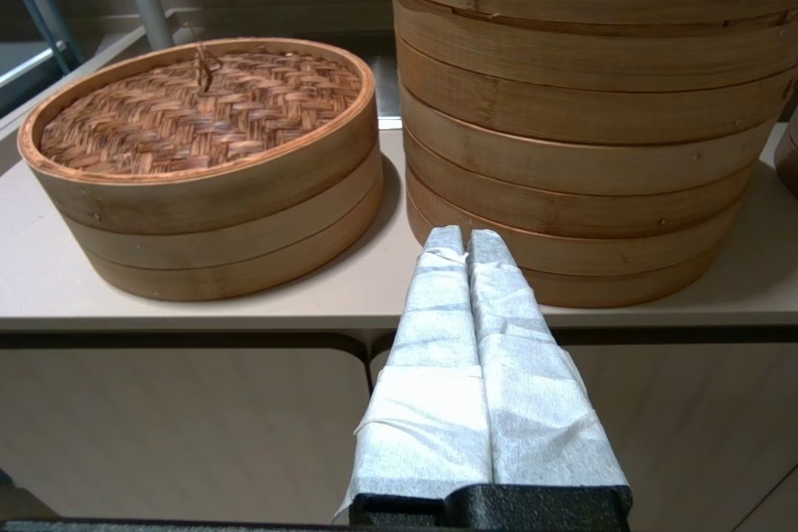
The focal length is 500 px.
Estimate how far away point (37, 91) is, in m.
0.619
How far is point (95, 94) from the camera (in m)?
0.419
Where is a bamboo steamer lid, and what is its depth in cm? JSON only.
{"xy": [202, 156], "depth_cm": 34.2}
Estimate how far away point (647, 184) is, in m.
0.289
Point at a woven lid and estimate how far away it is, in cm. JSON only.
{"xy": [223, 100], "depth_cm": 39.8}
